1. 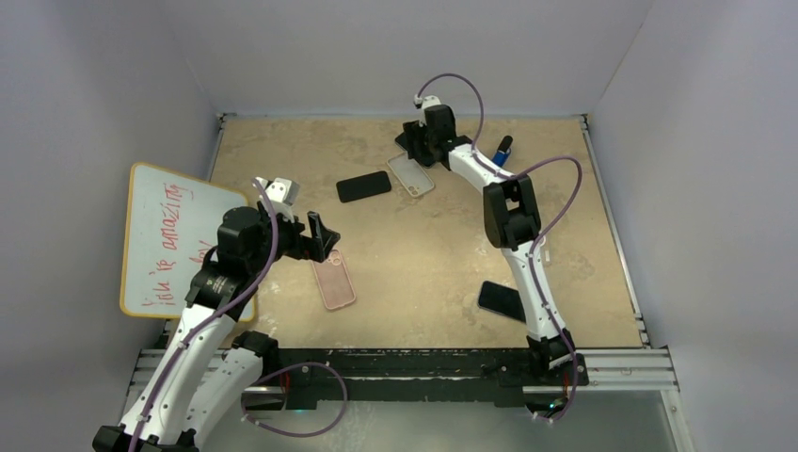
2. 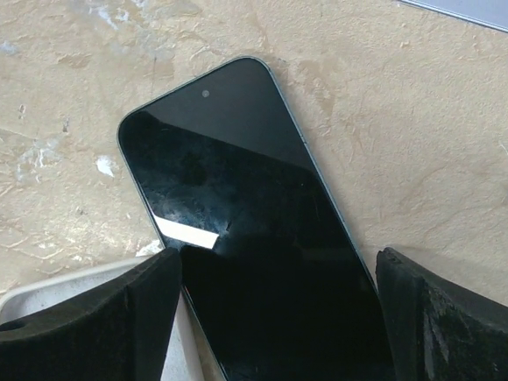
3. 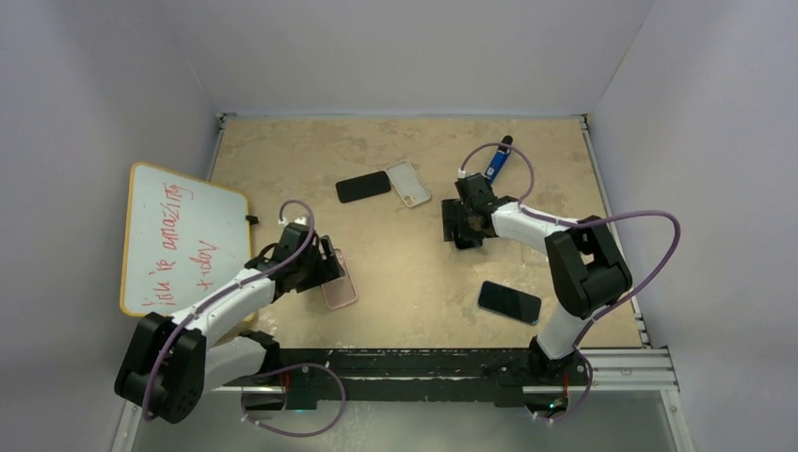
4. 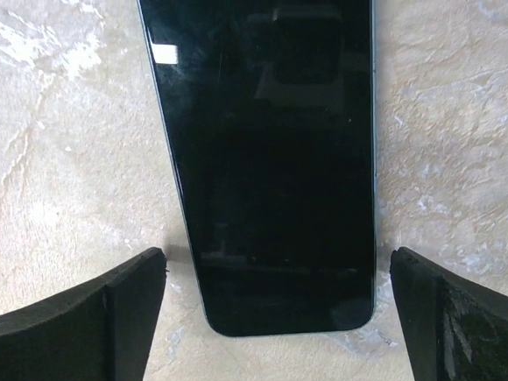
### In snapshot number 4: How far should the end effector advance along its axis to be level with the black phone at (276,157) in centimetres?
2.2 cm.

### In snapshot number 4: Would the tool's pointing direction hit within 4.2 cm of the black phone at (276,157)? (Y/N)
Y.

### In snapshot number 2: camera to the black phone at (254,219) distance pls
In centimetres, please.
15.9 cm.

